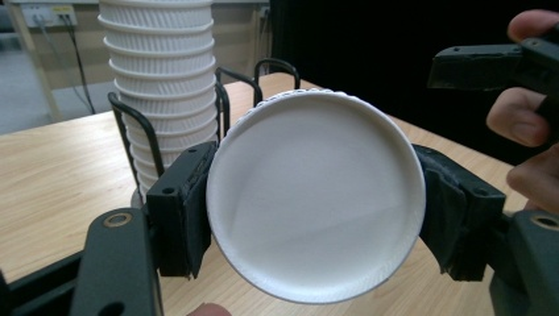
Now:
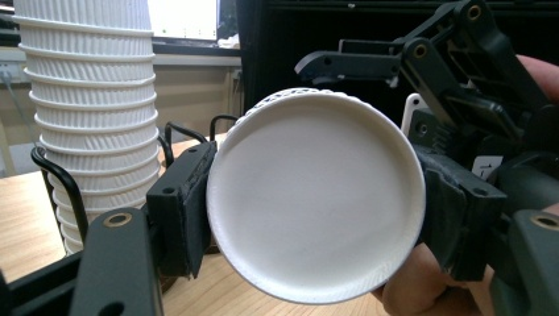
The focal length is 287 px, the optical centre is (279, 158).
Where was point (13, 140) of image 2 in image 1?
[54, 84]
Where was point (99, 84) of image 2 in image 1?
[168, 32]
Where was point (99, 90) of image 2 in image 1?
[168, 37]
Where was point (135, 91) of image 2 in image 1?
[198, 37]
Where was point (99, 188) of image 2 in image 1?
[169, 130]
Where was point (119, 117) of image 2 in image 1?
[185, 64]
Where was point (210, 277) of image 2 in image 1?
hidden
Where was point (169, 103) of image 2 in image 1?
hidden
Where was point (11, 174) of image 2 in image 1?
[57, 117]
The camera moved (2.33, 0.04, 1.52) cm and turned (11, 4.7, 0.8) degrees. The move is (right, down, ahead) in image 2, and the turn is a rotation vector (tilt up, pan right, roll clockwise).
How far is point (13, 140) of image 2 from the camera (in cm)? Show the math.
Match in image 1: (54, 84)
Lens distortion: small
Without the rotation = (54, 84) rotated by (-11, -4.7, -0.8) degrees = (20, 141)
Disparity in x = 20 - 13 = 7 px, too small to triangulate
Depth by eye ≈ 121.0 cm
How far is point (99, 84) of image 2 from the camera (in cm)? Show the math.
Match in image 1: (168, 32)
Lens distortion: small
Without the rotation = (168, 32) rotated by (-11, -4.7, -0.8) degrees = (147, 92)
Disparity in x = 147 - 99 = 48 px
Pixels from centre = 147 - 279 = -132 px
Depth = (focal length × move right - pixels from centre × move ahead) / disparity = (287 × 2.33 - (-132) × 1.52) / 48 = (668.71 - (-200.64)) / 48 = 869.35 / 48 = 18.1 cm
